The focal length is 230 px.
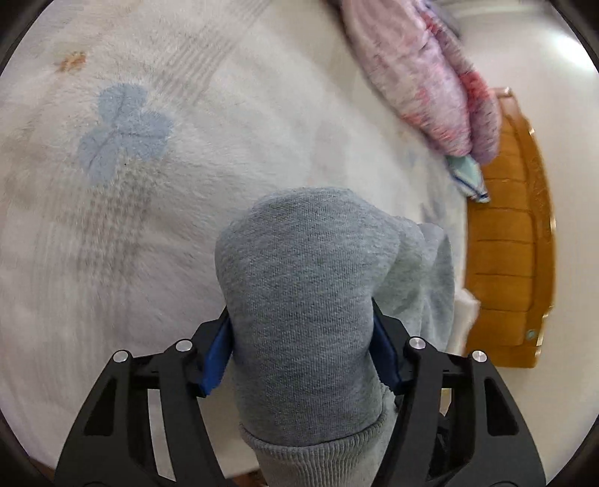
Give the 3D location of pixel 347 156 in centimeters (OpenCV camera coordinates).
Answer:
(7.4, -13.1, 33.2)

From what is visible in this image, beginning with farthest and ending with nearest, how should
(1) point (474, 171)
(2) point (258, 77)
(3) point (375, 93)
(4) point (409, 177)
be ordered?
(1) point (474, 171), (4) point (409, 177), (3) point (375, 93), (2) point (258, 77)

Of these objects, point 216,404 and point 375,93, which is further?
point 375,93

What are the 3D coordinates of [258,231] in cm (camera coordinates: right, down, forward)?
(-1.6, -0.4, 9.1)

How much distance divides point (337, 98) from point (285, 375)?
0.376m

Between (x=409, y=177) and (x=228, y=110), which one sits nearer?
(x=228, y=110)

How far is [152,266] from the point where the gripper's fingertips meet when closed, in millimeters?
131

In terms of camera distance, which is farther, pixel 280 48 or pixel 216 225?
pixel 280 48

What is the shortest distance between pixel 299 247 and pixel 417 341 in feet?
0.192

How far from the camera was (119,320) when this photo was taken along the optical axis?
0.144 metres

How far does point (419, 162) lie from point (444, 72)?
304 millimetres

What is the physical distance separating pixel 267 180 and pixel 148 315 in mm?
182

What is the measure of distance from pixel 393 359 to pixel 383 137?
44.8 cm

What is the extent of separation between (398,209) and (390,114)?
0.225 meters

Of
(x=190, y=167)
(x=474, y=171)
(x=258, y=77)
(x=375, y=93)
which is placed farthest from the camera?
(x=474, y=171)

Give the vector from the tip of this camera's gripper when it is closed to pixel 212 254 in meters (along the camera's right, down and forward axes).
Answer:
(-0.081, -0.023, 0.075)

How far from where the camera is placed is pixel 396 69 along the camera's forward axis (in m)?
0.367

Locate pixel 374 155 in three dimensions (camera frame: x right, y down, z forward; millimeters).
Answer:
(136, -158, 385)

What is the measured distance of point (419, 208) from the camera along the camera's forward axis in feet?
1.752

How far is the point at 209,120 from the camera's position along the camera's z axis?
194mm

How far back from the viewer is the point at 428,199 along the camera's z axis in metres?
0.592

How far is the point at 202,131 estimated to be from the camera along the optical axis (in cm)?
19.0

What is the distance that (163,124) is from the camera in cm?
16.4

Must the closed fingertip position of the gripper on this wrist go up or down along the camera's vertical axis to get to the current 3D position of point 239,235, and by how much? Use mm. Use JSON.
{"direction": "up", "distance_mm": 38}

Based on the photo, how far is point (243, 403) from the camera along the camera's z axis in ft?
0.280

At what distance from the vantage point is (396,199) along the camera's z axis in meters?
0.440

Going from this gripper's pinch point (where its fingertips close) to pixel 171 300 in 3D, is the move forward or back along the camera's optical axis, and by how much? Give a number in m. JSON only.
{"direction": "forward", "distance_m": 0.048}
